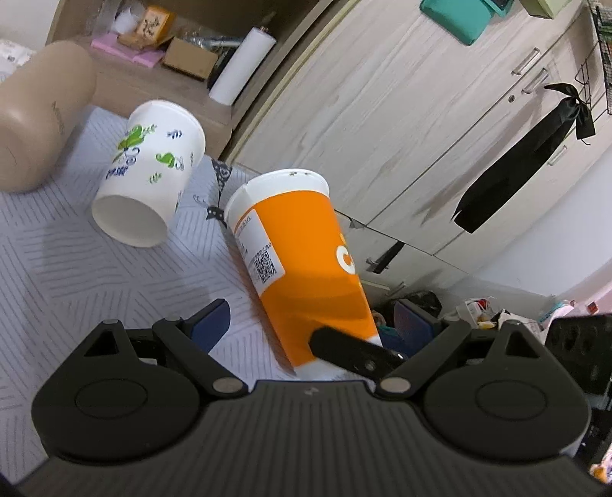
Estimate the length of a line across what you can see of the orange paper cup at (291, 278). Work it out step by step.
Real size ~ 6.5 cm
Opposite edges: (258, 293), (348, 254)
Size in pixels = sqrt((348 - 258)**2 + (293 - 254)**2) = 98 px
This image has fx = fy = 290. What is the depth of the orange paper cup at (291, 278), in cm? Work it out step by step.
Depth = focal length * real size / size in pixels = 290 * 6.5 / 98 = 19.2 cm
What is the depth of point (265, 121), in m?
0.483
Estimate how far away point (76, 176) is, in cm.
15.6
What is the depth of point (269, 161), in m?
0.548
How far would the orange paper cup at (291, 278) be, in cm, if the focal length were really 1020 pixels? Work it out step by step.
Depth = focal length * real size / size in pixels = 1020 * 6.5 / 98 = 67.7 cm
